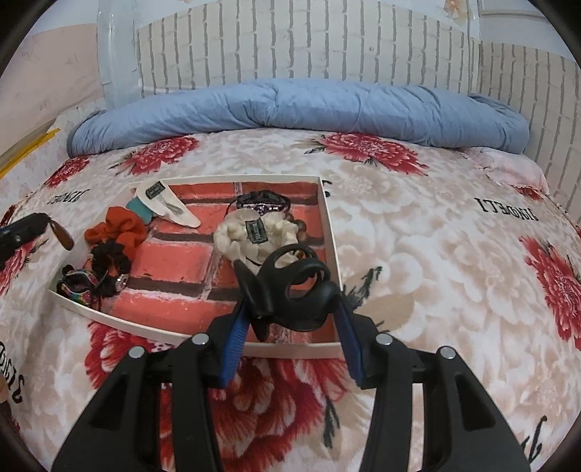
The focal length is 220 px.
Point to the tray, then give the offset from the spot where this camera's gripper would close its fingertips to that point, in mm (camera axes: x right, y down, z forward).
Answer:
[290,352], offset (-1, 45, 16)

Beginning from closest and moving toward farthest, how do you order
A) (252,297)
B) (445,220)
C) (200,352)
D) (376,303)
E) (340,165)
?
(200,352) < (252,297) < (376,303) < (445,220) < (340,165)

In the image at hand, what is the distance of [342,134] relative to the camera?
23.23 inches

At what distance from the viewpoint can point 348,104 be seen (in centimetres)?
55.9

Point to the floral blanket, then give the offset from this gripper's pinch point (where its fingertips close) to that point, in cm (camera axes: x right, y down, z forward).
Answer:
[417, 254], offset (15.0, -1.7, 10.7)

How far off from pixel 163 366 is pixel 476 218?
0.449 meters

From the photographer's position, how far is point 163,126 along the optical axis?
1.922 ft

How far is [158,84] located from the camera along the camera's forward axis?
82.3 cm

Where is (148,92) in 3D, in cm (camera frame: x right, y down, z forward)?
(-78.3, -79.7, 84.3)

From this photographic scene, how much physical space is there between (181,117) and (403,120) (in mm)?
687

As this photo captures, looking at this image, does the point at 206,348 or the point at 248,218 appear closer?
the point at 206,348

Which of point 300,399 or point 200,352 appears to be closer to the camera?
point 200,352

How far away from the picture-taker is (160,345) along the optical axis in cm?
15.7

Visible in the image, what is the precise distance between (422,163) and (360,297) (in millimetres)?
431

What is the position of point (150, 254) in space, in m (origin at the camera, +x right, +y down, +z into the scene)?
(-0.172, 0.020, 0.235)

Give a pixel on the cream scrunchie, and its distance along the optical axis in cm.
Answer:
[250, 236], 18.6 cm

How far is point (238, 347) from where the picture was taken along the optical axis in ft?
0.272

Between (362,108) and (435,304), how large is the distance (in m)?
0.583

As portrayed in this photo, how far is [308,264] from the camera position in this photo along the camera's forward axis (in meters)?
0.107

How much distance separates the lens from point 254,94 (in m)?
0.576
